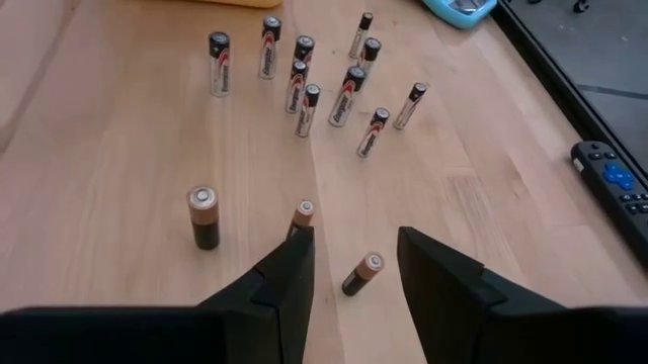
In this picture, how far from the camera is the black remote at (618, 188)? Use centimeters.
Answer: 27.9 cm
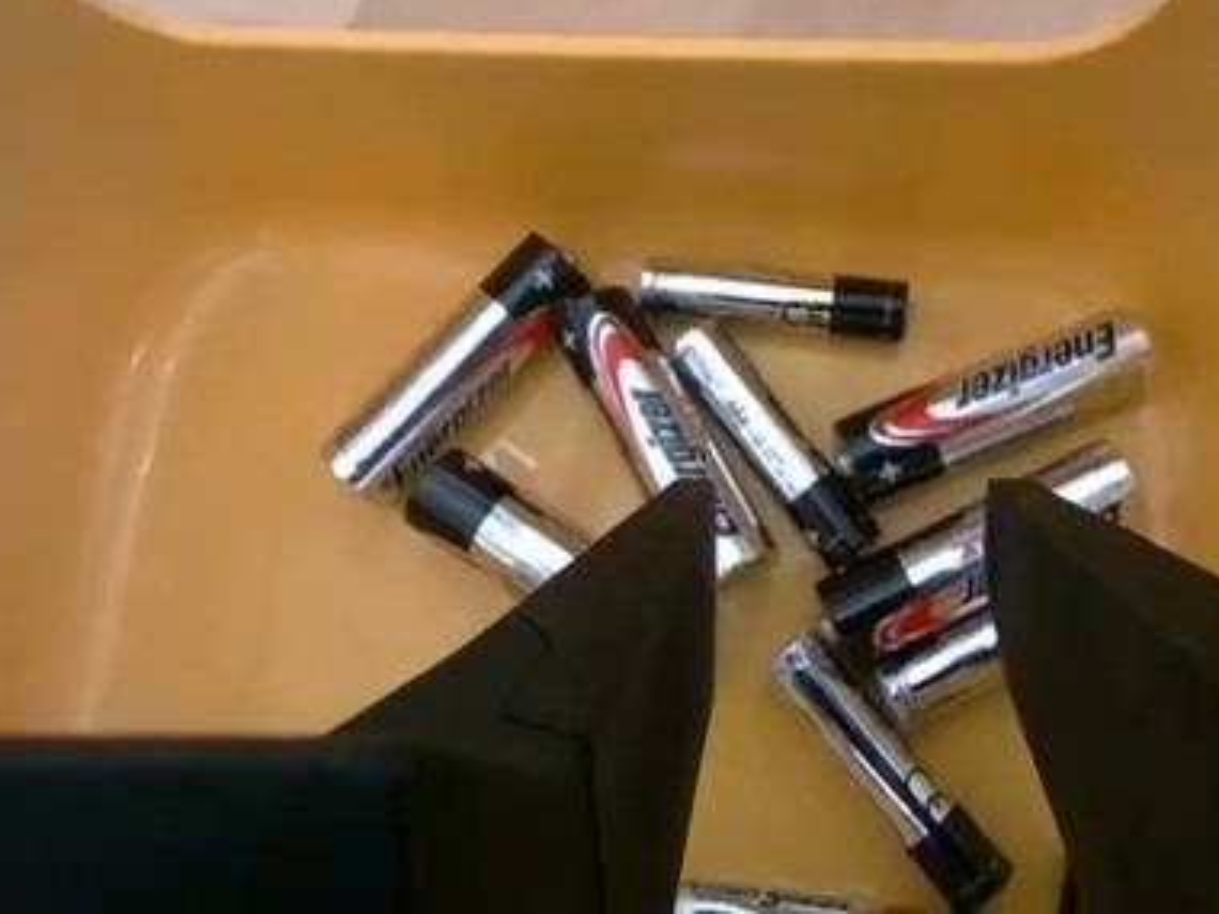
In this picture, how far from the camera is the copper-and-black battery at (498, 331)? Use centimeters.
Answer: 16.9 cm
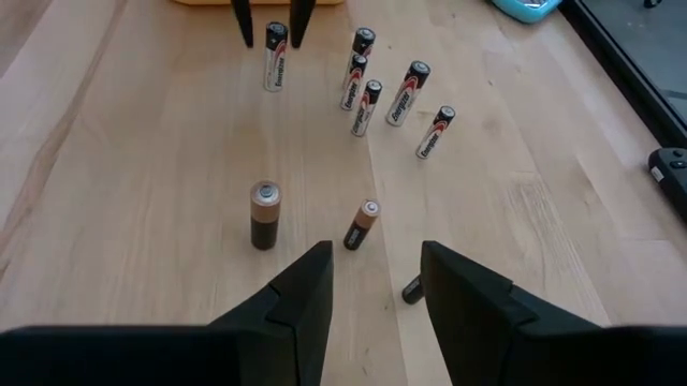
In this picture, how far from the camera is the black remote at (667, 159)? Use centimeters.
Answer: 28.9 cm
